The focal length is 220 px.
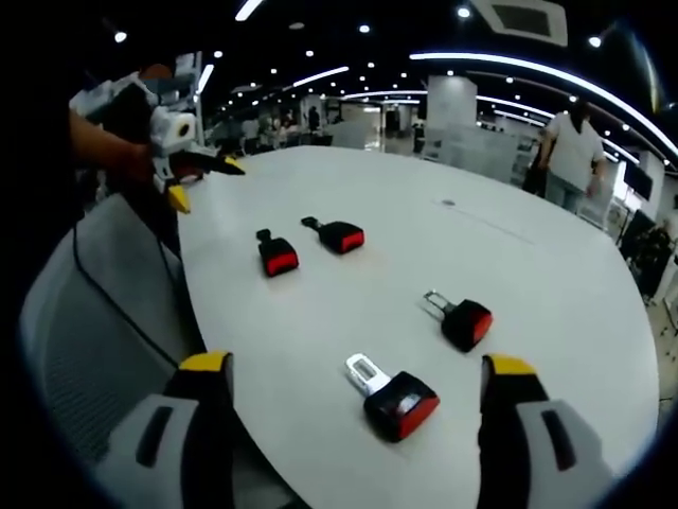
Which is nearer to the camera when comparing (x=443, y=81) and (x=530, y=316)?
(x=530, y=316)

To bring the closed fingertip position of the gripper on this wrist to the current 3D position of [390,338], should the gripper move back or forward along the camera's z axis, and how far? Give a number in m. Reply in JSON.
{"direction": "forward", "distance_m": 0.099}

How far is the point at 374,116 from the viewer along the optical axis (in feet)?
17.244

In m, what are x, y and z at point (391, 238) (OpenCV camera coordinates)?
(0.082, -0.039, 0.401)

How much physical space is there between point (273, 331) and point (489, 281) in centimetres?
31.7

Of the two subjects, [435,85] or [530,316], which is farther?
[435,85]

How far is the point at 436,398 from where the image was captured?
142mm

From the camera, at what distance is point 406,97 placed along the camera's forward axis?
472.3 centimetres

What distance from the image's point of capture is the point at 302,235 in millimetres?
412

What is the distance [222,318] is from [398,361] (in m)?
0.212

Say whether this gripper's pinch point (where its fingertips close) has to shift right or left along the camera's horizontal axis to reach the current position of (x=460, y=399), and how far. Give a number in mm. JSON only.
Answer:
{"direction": "right", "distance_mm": 103}

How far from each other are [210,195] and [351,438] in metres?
0.852

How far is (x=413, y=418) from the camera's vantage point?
12.9 centimetres

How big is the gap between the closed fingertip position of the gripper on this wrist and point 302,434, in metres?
0.093

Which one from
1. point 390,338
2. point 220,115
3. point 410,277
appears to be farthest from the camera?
point 220,115

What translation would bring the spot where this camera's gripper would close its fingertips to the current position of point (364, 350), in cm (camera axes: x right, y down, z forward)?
(1.5, 3.1, 8.8)

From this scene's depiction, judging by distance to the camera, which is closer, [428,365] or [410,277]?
[428,365]

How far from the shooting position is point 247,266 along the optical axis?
0.332 metres

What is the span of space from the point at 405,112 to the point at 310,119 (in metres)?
2.561

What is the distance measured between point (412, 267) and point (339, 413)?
0.232 metres

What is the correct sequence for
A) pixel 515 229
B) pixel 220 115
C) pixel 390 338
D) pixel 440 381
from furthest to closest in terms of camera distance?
pixel 220 115
pixel 515 229
pixel 390 338
pixel 440 381

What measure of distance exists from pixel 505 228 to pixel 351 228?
40.6cm

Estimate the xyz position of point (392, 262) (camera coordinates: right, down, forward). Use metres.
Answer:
(0.071, 0.005, 0.339)

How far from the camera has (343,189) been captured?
64.4cm

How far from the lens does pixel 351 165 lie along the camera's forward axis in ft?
3.061

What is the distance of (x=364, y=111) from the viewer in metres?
5.202

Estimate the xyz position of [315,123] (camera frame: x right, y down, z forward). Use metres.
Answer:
(-0.845, -3.670, 5.193)
